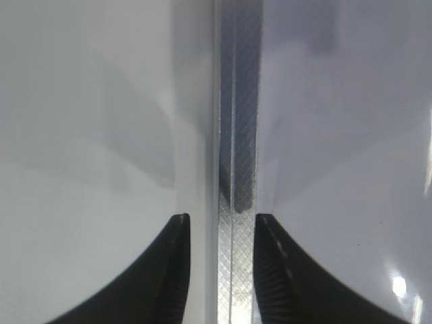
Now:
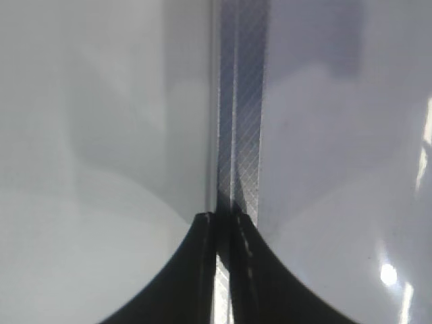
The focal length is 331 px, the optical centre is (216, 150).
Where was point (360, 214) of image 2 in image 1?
[350, 205]
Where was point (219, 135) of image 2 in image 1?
[220, 132]
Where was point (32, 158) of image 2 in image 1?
[58, 153]
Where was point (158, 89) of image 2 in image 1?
[167, 93]
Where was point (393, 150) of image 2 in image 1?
[377, 146]
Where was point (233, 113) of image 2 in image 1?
[233, 113]
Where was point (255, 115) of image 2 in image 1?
[252, 115]
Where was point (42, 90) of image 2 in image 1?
[69, 95]
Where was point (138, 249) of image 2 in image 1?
[149, 236]
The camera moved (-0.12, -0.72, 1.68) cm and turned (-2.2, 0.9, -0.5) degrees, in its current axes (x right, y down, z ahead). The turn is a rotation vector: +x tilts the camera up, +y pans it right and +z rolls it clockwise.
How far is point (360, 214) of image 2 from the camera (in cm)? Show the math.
Same point in image 1: (350, 205)
Lens distortion: small
Without the rotation = (350, 205) rotated by (2.2, -0.9, 0.5) degrees = (343, 193)
Shift in y = 193 - 214 = -21 px
Pixels from centre = 193 - 150 = 43 px
Depth = (focal length × move down - pixels from centre × move ahead) / shift = (331 × (-0.72) - 43 × 1.68) / (-21) = (-238.32 - 72.24) / (-21) = -310.56 / (-21) = 14.8 cm
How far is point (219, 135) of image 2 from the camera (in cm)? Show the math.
Same point in image 1: (220, 132)
Lens distortion: small
Without the rotation = (220, 132) rotated by (2.2, -0.9, 0.5) degrees = (215, 119)
Shift in y = 119 - 135 = -16 px
Pixels from centre = 119 - 150 = -31 px
Depth = (focal length × move down - pixels from centre × move ahead) / shift = (331 × (-0.72) - (-31) × 1.68) / (-16) = (-238.32 - (-52.08)) / (-16) = -186.24 / (-16) = 11.6 cm
